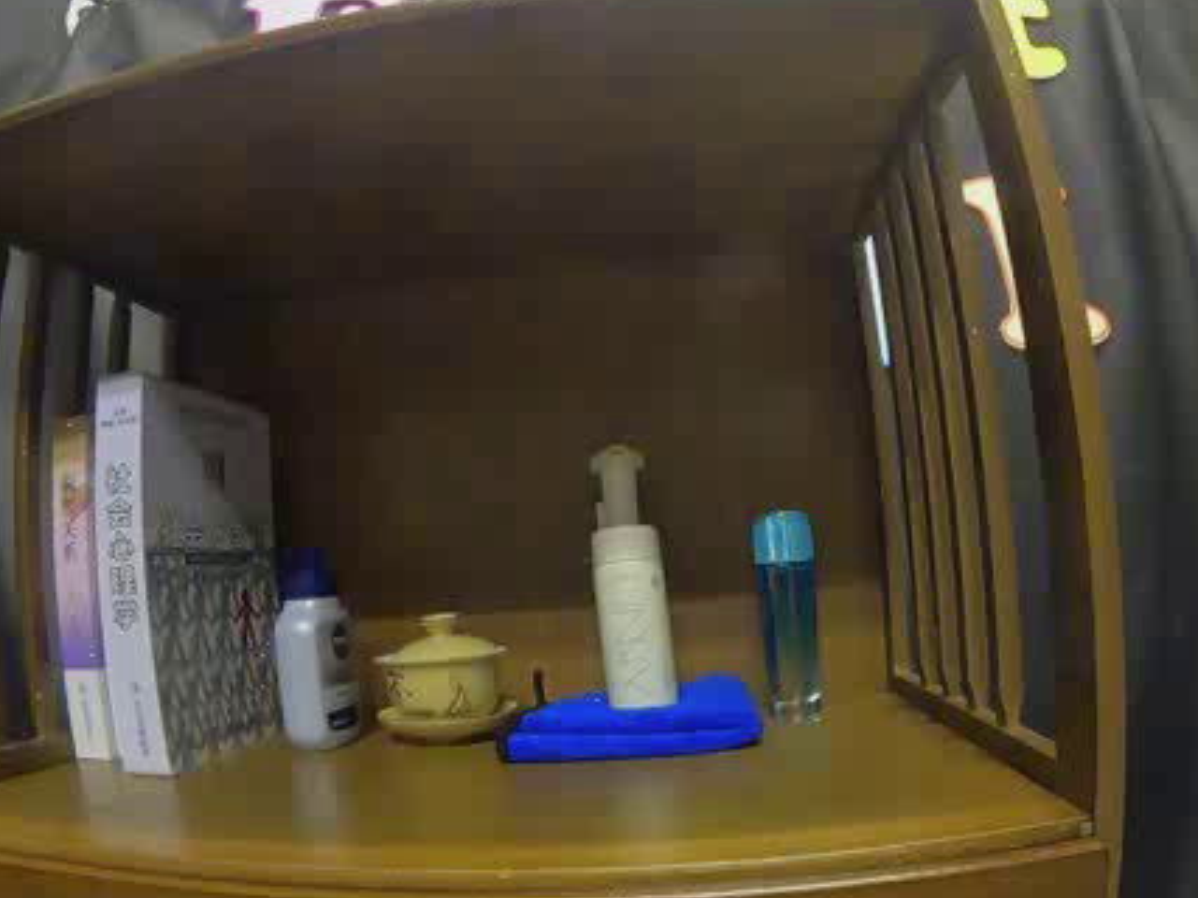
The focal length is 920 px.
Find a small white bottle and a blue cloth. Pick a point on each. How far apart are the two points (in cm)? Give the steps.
Small white bottle: pixel (321, 697), depth ≈ 52.4 cm
Blue cloth: pixel (582, 731), depth ≈ 48.2 cm
Difference across the image ≈ 16.6 cm
Depth difference = 52.4 - 48.2 = 4.2 cm
Straight-line distance = sqrt(difference across the image^2 + depth difference^2) = sqrt(16.6^2 + 4.2^2) = 17.1 cm
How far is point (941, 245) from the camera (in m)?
0.412
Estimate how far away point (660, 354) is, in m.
0.657
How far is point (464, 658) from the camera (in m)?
0.531
